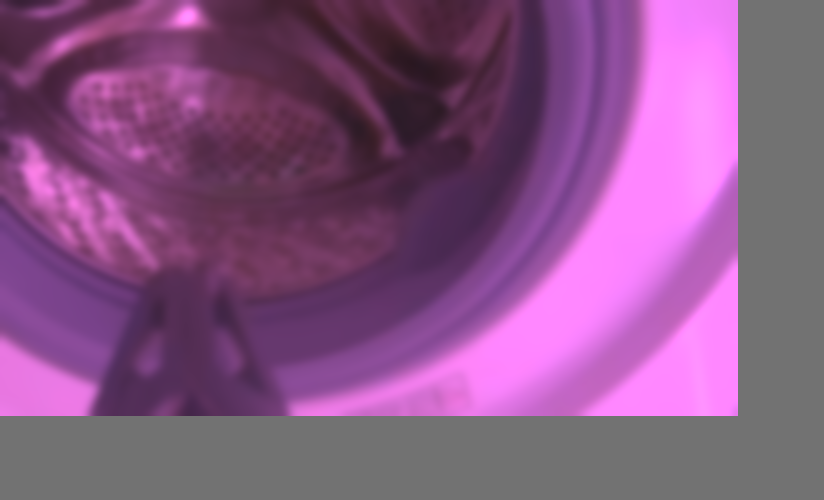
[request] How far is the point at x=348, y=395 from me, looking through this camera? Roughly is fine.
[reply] 16 in
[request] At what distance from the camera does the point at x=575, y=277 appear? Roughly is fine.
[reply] 14 in
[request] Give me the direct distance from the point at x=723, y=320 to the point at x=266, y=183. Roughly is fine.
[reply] 19 in
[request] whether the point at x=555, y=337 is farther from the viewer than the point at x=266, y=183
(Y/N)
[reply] N
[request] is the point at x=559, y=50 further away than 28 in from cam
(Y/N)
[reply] N
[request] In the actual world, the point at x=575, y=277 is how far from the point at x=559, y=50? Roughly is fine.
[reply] 5 in
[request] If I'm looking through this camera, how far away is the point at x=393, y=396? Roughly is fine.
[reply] 16 in
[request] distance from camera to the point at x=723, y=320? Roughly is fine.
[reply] 15 in
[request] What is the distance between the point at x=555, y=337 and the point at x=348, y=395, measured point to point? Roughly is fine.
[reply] 4 in
